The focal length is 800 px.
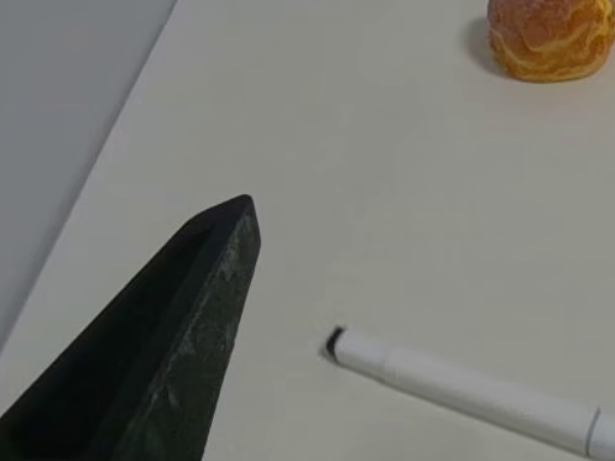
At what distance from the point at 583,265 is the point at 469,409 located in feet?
0.296

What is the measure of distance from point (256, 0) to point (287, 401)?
1.017 feet

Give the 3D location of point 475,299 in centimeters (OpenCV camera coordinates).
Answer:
(7.6, 3.1, 35.4)

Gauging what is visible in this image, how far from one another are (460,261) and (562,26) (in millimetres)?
146

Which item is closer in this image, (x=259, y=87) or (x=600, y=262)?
(x=600, y=262)

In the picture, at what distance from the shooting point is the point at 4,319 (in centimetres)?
42.3

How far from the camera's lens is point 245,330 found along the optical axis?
0.374 m

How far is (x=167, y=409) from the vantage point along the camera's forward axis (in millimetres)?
89

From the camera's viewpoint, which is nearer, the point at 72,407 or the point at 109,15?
the point at 72,407

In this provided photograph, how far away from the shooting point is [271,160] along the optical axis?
17.64 inches

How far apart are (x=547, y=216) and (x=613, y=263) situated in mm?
42

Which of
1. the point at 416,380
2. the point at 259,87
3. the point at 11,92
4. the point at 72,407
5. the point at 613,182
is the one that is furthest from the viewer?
the point at 259,87

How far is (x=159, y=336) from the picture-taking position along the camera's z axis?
0.093 meters

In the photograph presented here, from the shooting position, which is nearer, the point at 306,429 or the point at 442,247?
the point at 306,429

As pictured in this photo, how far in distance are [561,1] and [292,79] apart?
0.549ft

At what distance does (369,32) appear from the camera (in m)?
0.504

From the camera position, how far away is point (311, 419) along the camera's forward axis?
33.6 centimetres

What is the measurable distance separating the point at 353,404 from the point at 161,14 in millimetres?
343

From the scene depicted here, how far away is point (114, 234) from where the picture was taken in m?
0.440

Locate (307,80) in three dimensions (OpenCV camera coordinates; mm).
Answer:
(2, -89, 486)

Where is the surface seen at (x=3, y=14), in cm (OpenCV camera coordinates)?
(-14.7, -10.8, 43.5)

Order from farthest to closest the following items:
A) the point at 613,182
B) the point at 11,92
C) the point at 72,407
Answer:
the point at 11,92
the point at 613,182
the point at 72,407

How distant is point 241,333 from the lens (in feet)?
1.222
